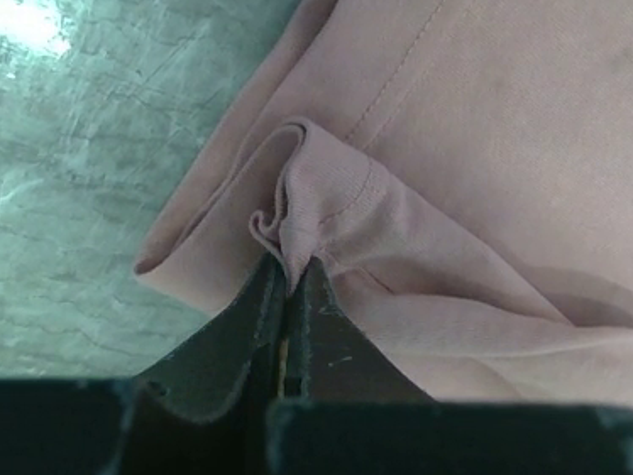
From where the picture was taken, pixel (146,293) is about 16.6 centimeters away.
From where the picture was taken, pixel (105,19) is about 12.9 centimeters away.
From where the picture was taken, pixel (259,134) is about 14.6 centimeters away.
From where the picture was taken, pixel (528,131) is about 15.9 centimeters away.
